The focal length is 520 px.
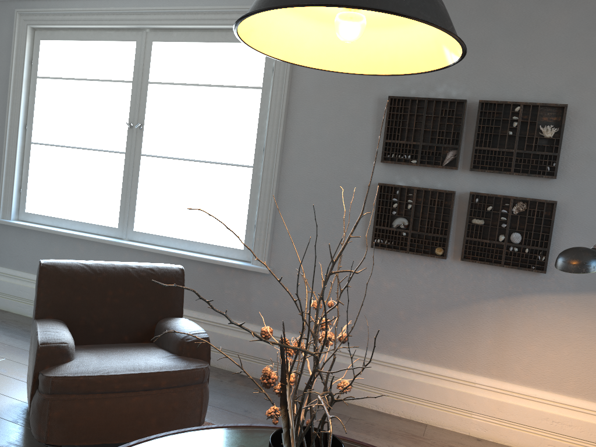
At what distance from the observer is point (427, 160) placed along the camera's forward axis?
10.3 feet

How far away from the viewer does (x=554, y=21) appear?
2.94m

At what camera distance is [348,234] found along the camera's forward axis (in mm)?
3389

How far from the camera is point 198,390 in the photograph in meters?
2.46

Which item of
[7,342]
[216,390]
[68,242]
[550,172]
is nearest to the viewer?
[550,172]

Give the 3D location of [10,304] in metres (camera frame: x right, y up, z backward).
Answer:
(-2.47, -0.72, -4.42)

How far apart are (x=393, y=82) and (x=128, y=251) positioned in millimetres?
2345

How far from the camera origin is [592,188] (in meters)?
2.88

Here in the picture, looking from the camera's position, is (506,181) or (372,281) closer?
(506,181)

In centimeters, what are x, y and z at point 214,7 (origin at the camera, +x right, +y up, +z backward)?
(-59, 152, -368)

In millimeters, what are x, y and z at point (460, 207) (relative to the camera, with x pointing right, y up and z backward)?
(985, 77, -3135)

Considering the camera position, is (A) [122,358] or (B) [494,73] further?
(B) [494,73]

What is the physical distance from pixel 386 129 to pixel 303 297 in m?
1.24

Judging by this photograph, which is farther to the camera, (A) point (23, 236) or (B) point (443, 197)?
(A) point (23, 236)

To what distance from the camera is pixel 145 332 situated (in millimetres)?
2949

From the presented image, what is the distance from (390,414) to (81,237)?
8.81 ft

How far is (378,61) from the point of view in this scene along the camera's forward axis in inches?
52.8

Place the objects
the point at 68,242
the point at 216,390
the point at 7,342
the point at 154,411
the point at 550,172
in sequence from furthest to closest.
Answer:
1. the point at 68,242
2. the point at 7,342
3. the point at 216,390
4. the point at 550,172
5. the point at 154,411

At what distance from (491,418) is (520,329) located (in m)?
0.56

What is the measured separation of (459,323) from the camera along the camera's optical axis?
315cm

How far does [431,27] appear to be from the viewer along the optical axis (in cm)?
119

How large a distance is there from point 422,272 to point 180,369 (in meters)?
1.60

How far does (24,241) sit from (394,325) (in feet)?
10.5
